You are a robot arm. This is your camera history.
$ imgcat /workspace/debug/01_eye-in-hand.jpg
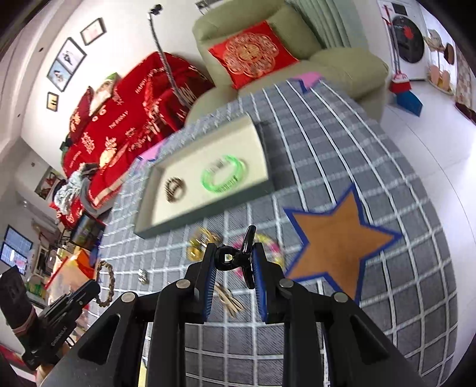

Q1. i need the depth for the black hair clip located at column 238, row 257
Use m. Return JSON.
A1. {"result_m": 0.116}

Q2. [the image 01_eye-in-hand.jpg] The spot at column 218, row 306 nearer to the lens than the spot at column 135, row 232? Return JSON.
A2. {"result": true}

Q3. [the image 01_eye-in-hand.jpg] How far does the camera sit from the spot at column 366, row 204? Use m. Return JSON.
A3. {"result_m": 0.182}

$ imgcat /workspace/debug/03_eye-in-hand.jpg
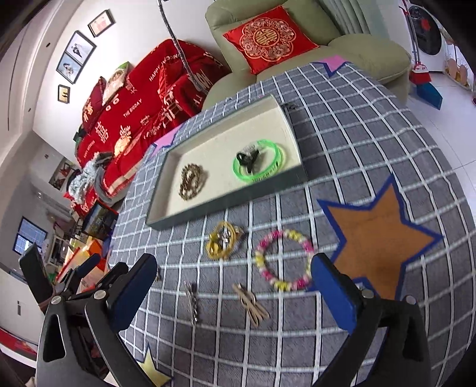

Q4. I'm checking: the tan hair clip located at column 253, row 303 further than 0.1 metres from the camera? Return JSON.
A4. {"result": true}

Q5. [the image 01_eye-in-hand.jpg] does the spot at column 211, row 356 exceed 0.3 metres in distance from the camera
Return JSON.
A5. {"result": false}

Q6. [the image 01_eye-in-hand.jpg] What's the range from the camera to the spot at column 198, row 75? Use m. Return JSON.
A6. {"result_m": 1.249}

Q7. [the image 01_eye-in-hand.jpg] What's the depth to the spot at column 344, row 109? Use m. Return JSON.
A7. {"result_m": 0.274}

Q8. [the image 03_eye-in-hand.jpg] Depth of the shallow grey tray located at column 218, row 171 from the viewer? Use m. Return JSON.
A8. {"result_m": 0.320}

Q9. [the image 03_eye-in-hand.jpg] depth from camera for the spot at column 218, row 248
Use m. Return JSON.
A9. {"result_m": 0.237}

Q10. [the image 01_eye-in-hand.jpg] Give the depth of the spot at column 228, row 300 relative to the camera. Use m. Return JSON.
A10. {"result_m": 0.206}

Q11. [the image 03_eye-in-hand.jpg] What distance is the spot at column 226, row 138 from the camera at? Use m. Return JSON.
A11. {"result_m": 0.363}

